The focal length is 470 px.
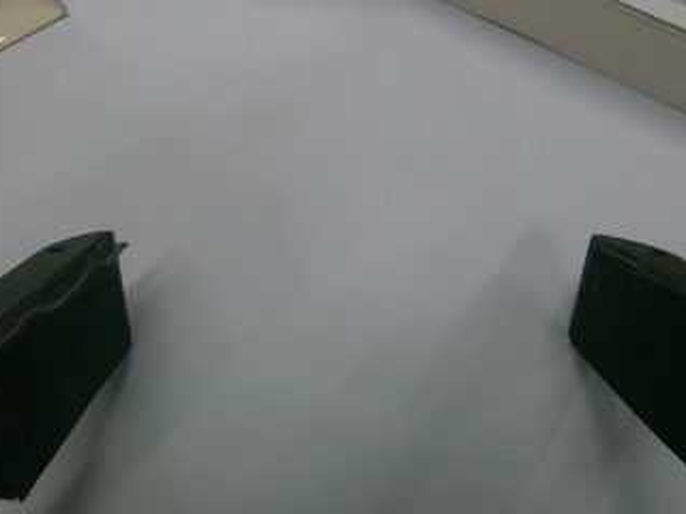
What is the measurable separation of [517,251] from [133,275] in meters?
0.09

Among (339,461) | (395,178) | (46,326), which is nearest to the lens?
(46,326)

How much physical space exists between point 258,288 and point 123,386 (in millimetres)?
33

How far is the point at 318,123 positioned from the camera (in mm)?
117

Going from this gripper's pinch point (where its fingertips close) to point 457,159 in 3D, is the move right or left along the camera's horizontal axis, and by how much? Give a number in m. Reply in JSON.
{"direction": "right", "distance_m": 0.024}

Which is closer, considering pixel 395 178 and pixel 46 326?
pixel 46 326

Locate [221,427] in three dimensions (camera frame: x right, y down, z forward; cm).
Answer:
(-2.3, 3.3, 8.8)

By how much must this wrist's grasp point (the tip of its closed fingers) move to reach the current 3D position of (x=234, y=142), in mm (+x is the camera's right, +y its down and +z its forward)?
(-31, -30, 1)

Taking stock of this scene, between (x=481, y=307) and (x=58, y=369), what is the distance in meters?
0.08

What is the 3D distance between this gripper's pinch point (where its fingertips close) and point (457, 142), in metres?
0.04

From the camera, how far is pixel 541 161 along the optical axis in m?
0.12

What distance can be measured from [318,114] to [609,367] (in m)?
0.08

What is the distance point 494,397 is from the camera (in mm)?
93

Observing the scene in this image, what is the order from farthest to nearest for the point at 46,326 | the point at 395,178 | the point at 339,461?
the point at 395,178 → the point at 339,461 → the point at 46,326

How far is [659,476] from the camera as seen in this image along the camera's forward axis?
0.09 metres

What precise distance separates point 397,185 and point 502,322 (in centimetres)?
3.9

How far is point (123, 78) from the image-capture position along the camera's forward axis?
0.391 feet

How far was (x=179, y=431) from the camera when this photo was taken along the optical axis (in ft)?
0.28

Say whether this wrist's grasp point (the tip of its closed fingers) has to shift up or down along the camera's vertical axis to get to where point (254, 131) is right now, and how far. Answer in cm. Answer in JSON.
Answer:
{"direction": "up", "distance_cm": 3.3}

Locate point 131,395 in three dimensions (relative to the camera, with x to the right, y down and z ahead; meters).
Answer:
(-0.041, 0.027, 0.089)

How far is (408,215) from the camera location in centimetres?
10.8

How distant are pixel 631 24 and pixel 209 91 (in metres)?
0.11

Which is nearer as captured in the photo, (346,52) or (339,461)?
(339,461)

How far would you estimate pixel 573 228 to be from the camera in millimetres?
109

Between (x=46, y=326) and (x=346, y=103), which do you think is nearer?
(x=46, y=326)

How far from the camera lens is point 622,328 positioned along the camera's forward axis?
0.08m

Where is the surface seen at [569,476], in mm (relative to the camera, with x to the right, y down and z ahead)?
(42, 41, 89)
